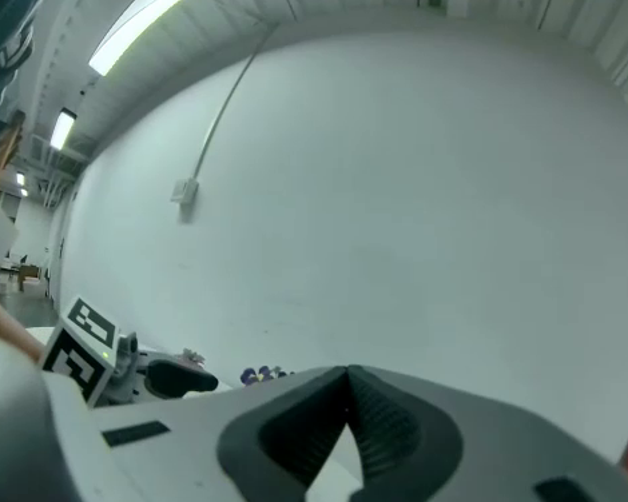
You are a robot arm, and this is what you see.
### Looking at this photo, what's the depth of the spot at x=291, y=382 in cm? Don't use digits.
Nine centimetres.

### Give me the range from the camera to the spot at x=372, y=327. Give it in cm. Don't use digits.
Forty centimetres.

### So how far is the spot at x=342, y=310 from the spot at x=372, y=327 in cm? Don't use digits.
Seven centimetres.

### how far is the spot at x=378, y=154 from the spot at x=364, y=289 in real life
Give it in cm. Don't use digits.
Thirty-four centimetres.

